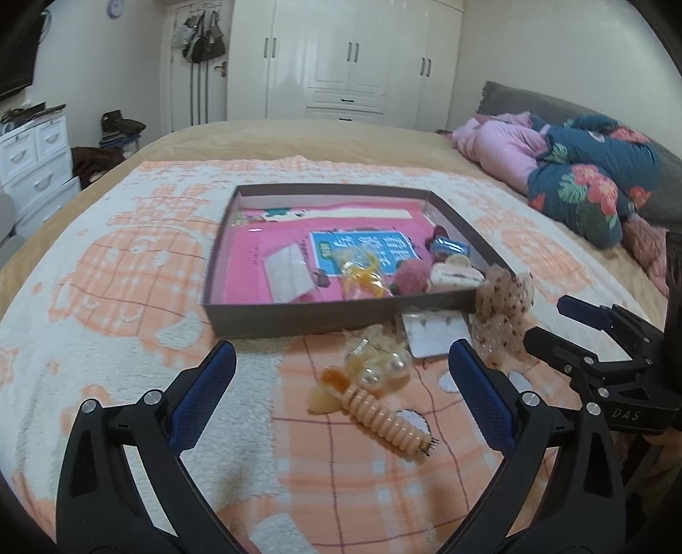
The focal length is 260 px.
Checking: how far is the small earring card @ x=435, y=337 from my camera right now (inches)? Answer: 7.8
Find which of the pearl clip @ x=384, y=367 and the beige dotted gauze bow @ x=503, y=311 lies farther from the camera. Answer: beige dotted gauze bow
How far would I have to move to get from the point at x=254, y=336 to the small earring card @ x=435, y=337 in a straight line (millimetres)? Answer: 143
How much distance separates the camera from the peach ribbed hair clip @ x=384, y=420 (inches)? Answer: 5.3
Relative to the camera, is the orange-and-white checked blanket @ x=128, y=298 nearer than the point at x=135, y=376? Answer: No
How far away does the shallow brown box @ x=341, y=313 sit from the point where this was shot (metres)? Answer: 0.191
